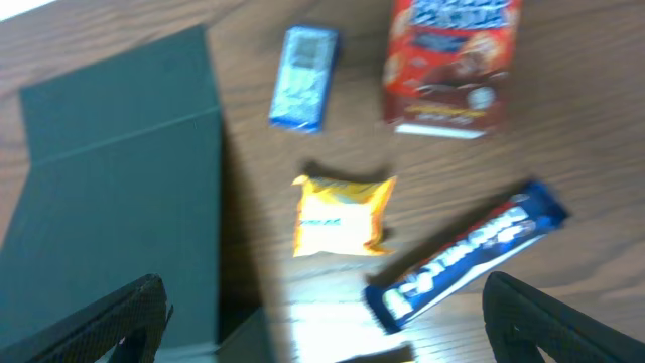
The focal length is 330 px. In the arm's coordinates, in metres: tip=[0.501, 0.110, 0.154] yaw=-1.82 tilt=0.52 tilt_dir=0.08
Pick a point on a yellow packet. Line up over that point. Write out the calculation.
Yellow packet: at (341, 206)
Where the gripper would land: (355, 241)
Error right in the picture ~ -0.009 m
Error up in the picture ~ 0.024 m
Picture right, in the arm's axes = (cos(yaw), sin(yaw)) = (cos(-1.82), sin(-1.82)) = (-0.247, -0.969)
Picture up, in the arm's axes = (-sin(yaw), cos(yaw)) = (0.969, -0.247)
Move = error right * picture right + error up * picture up = -0.009 * (-0.247, -0.969) + 0.024 * (0.969, -0.247) = (0.025, 0.003) m
Target = tip + move = (0.501, 0.110) + (0.025, 0.003) = (0.526, 0.113) m
Distance to move = sqrt(0.025**2 + 0.003**2) = 0.025 m
Lined up before moving (within 0.02 m)? 0.025 >= 0.02, so no
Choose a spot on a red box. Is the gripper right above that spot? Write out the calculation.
Red box: at (450, 34)
Where the gripper would land: (355, 241)
Error right in the picture ~ 0.062 m
Error up in the picture ~ 0.134 m
Picture right, in the arm's axes = (cos(yaw), sin(yaw)) = (cos(-1.82), sin(-1.82)) = (-0.247, -0.969)
Picture up, in the arm's axes = (-sin(yaw), cos(yaw)) = (0.969, -0.247)
Move = error right * picture right + error up * picture up = 0.062 * (-0.247, -0.969) + 0.134 * (0.969, -0.247) = (0.115, -0.093) m
Target = tip + move = (0.501, 0.110) + (0.115, -0.093) = (0.616, 0.017) m
Distance to move = sqrt(0.115**2 + (-0.093)**2) = 0.148 m
Lined up (within 0.02 m)? 0.148 >= 0.02, so no
